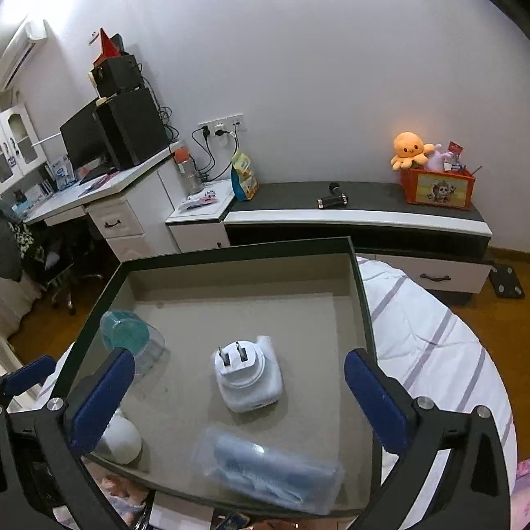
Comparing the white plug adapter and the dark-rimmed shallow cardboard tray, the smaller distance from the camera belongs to the white plug adapter.
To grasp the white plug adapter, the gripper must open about 4.8cm.
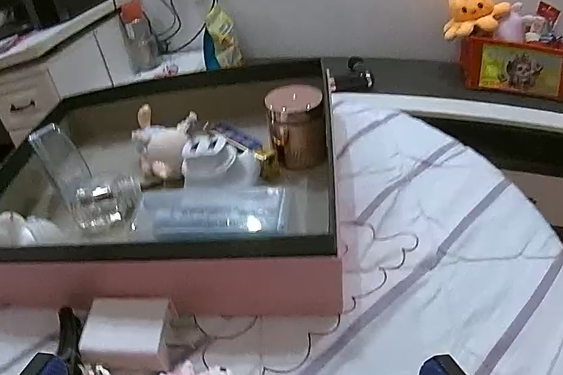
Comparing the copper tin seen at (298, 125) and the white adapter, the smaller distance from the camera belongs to the white adapter.
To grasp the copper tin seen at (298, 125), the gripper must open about 4.1cm.
